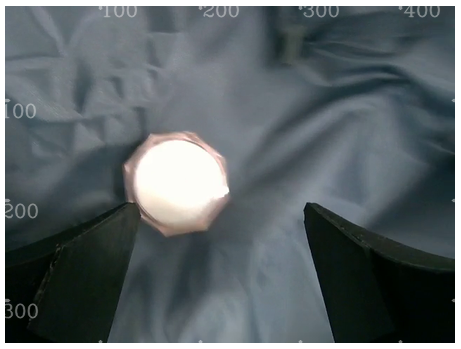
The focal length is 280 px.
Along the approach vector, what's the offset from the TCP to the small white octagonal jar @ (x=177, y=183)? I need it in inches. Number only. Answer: 0.9
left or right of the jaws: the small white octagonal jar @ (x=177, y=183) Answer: left
